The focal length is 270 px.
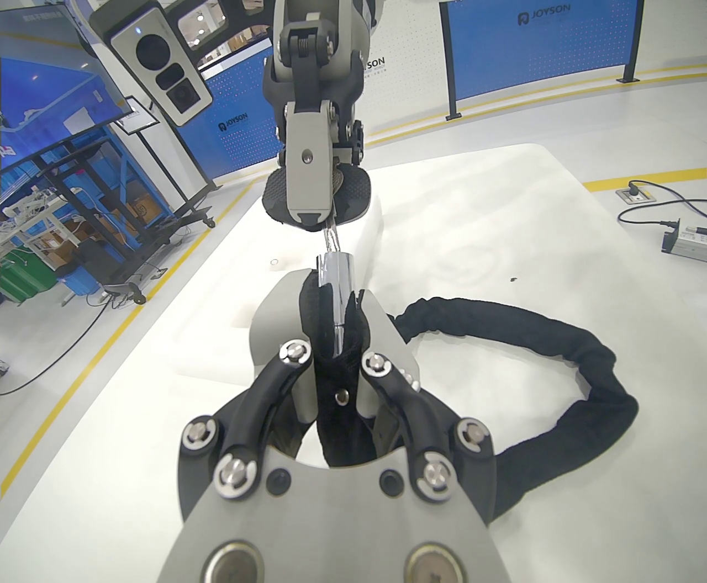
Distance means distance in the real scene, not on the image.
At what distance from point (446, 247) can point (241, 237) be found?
1.225 ft

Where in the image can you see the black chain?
[553,341]

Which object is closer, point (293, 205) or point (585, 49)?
point (293, 205)

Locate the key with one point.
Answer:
[331, 238]

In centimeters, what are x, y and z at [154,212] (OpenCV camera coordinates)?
(-195.7, -89.8, 275.2)

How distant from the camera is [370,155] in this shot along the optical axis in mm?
2500

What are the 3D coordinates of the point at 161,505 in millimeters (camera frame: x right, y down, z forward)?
(-140, 166, 196)

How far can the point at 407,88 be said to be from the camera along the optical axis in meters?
2.41

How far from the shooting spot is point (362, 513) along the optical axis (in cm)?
5.3

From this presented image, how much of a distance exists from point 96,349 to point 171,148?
8.434ft

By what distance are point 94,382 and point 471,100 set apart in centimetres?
359.2

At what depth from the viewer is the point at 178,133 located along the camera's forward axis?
3.06 m

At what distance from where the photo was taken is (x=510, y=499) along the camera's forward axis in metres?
0.14

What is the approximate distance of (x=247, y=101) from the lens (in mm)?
2688

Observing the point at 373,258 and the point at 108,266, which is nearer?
the point at 373,258

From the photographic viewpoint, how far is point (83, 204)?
180.0 centimetres

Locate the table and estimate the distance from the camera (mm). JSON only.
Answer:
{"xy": [497, 220], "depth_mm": 338}

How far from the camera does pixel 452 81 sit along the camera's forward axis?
225.6cm

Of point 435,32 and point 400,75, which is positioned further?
point 400,75

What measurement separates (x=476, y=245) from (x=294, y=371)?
0.31 m

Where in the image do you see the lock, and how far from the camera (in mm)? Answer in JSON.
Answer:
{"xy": [337, 381], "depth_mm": 106}
